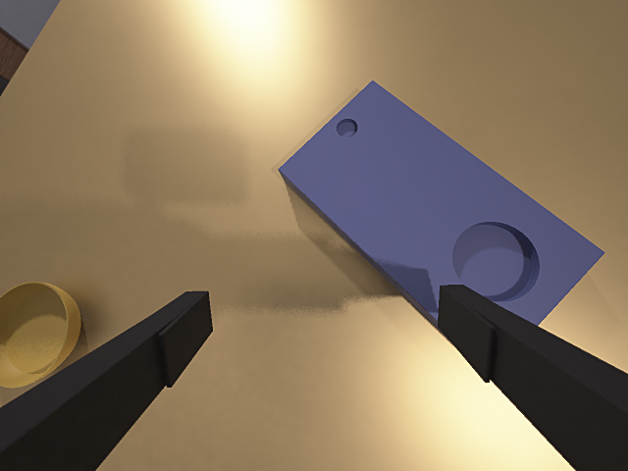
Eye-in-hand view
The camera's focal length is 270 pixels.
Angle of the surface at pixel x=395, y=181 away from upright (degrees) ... 90 degrees
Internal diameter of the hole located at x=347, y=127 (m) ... 0.013 m
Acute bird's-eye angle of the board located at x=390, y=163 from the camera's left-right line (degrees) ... 46 degrees
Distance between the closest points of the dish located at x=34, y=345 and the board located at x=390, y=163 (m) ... 0.155 m
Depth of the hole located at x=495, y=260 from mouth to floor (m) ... 0.007 m
